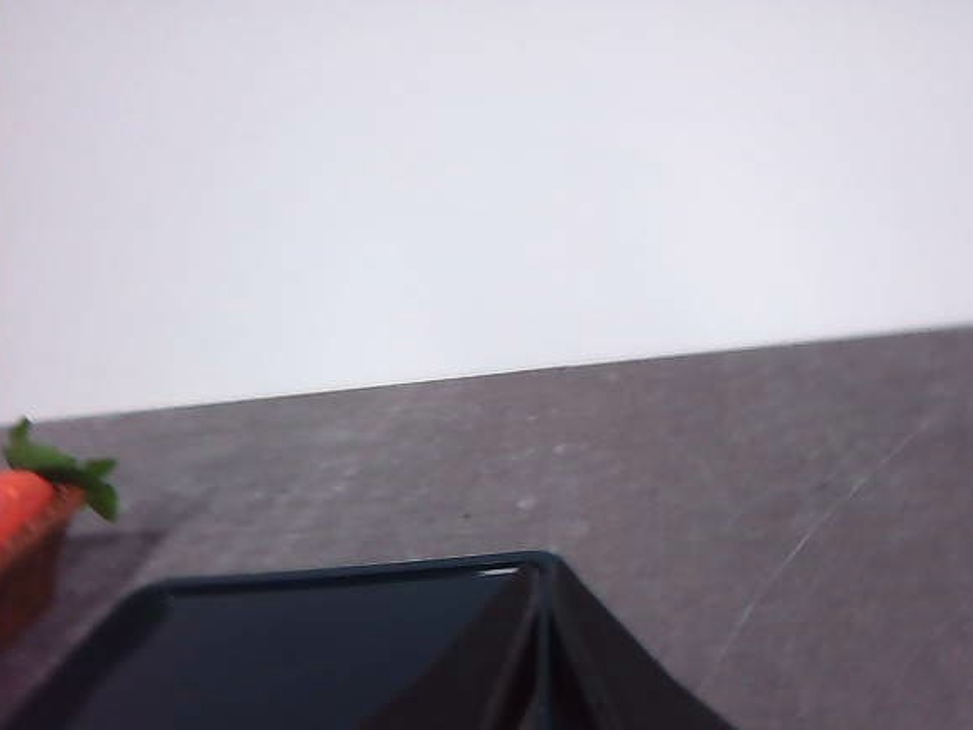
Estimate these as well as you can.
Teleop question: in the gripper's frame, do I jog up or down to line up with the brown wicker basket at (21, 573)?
Move down.
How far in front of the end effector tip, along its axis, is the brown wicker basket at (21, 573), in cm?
That'd be 26 cm.
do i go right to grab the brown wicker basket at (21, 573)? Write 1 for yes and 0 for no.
0
